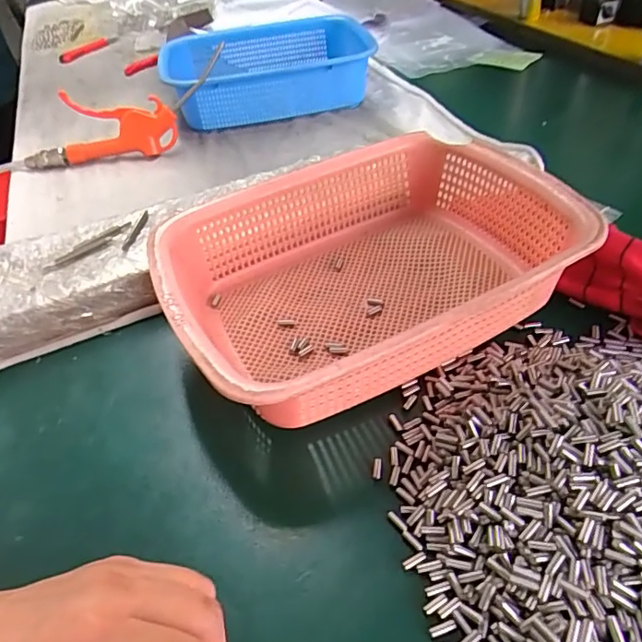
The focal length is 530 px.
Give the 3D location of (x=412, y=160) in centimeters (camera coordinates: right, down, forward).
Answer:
(8.5, -14.9, 49.2)

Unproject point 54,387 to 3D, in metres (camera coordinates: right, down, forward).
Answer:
(-0.198, 0.050, 0.395)

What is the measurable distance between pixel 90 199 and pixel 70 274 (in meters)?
0.194

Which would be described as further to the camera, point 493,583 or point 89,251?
point 89,251

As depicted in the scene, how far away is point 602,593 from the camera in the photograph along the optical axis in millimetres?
250

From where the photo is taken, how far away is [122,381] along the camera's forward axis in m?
0.400

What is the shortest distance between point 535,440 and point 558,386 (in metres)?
0.047

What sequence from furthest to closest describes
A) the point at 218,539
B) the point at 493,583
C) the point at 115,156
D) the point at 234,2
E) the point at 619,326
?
the point at 234,2
the point at 115,156
the point at 619,326
the point at 218,539
the point at 493,583

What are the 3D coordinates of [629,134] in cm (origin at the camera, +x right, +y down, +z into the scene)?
(42.8, -25.9, 73.6)

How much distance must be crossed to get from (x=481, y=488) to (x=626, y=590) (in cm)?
7.8

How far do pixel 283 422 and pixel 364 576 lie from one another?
0.103m

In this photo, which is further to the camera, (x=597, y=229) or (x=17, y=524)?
(x=597, y=229)

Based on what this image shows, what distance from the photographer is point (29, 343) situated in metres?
0.426

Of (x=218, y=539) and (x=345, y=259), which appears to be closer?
(x=218, y=539)

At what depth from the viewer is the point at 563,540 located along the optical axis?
0.879 feet

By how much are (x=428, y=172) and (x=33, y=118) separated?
63.2 centimetres

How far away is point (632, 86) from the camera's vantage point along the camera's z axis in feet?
2.377

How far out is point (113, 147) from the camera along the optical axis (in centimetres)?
66.2

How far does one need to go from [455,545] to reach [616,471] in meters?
0.094

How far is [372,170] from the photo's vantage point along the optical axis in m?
0.482

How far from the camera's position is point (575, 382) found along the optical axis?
332 mm

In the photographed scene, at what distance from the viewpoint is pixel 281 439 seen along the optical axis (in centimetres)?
36.2

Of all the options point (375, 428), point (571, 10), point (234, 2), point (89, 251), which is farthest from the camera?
point (234, 2)
